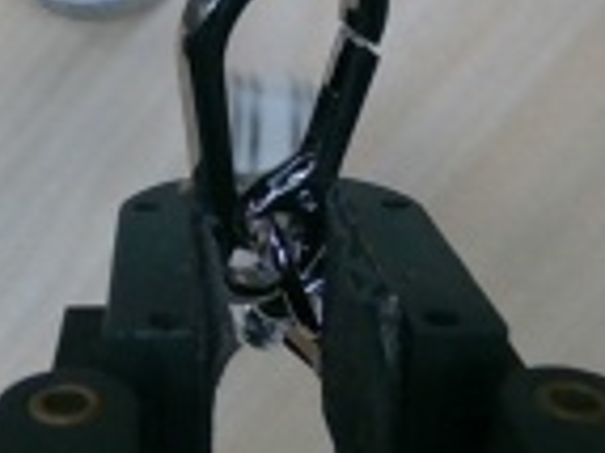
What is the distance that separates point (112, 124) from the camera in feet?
0.92

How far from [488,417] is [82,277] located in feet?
0.71

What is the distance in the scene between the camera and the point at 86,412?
0.226 feet

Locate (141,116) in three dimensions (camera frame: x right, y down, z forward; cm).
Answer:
(-5.0, -3.4, 28.0)

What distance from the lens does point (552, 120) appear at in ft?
0.91

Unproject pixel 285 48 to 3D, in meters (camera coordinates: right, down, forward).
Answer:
(-0.006, -0.055, 0.283)

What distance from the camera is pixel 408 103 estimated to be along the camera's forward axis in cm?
27.9

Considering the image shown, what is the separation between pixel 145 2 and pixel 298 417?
0.14 meters

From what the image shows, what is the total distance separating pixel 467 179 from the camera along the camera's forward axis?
0.910 ft

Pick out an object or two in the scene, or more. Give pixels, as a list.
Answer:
- shiny black metal clip [289, 74]

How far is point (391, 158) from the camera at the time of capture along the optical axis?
0.913 feet

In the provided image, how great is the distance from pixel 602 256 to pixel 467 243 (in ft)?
0.12

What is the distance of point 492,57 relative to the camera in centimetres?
28.0

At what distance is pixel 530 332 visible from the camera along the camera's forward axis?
274mm

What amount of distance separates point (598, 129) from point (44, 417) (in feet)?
0.78
